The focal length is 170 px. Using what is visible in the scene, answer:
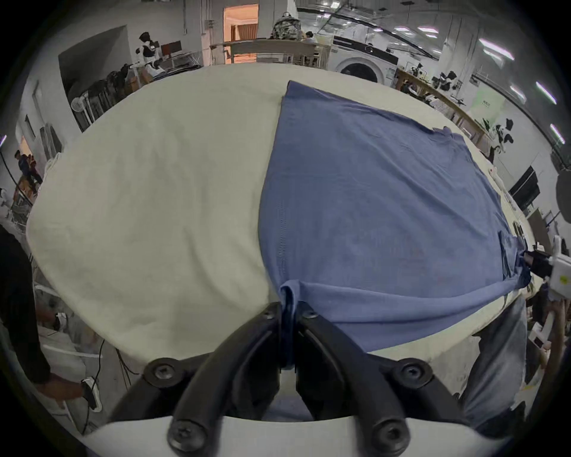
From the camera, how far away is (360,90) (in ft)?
1.358

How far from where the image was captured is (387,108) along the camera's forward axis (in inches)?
13.83

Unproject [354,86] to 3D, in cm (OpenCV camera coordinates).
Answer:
(24.7, -51.0, 43.3)

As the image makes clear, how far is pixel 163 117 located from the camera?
222mm

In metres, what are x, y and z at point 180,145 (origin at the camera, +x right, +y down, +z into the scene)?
(-0.150, -0.118, 0.192)

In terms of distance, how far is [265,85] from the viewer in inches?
12.18

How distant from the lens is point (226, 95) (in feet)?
0.880

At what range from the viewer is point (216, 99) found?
0.259 meters

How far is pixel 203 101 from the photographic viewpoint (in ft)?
0.831

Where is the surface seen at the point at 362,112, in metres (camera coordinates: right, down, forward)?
(0.156, -0.237, 0.269)

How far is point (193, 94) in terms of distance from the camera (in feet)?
0.911

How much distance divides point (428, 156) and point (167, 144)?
0.467m

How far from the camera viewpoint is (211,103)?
248 mm
